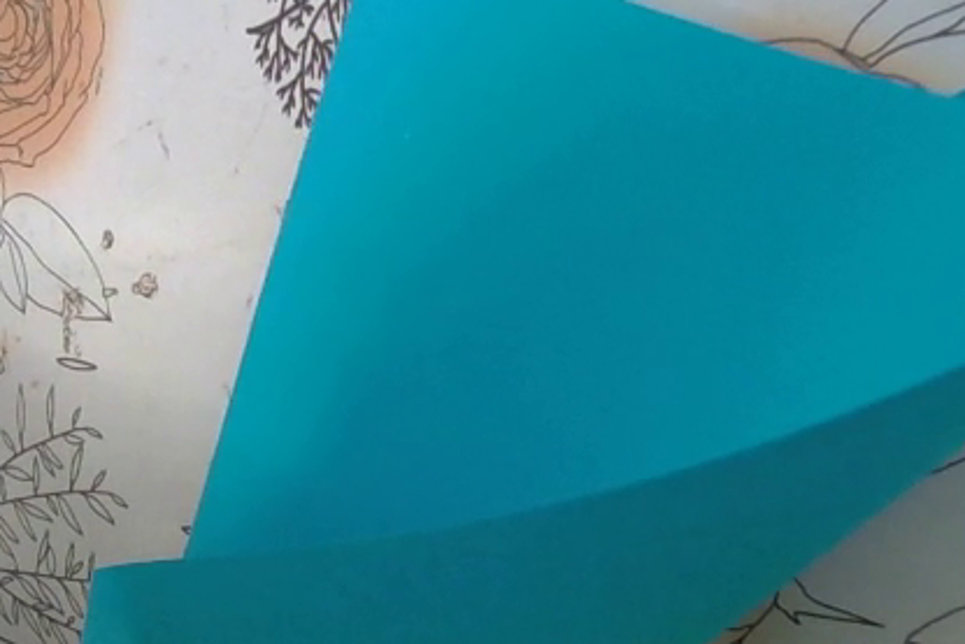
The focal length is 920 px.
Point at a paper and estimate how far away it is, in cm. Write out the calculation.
Pixel: (610, 431)
Opposite edges: (330, 67), (746, 609)
Apparent size = sqrt((746 - 330)**2 + (609 - 67)**2) = 683 px
Physical size ~ 7.1 cm
Distance = focal length * physical size / apparent size = 920 * 7.1 / 683 = 9.6 cm
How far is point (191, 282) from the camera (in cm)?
11.8
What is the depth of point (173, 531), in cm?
12.5
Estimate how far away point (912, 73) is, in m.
0.078
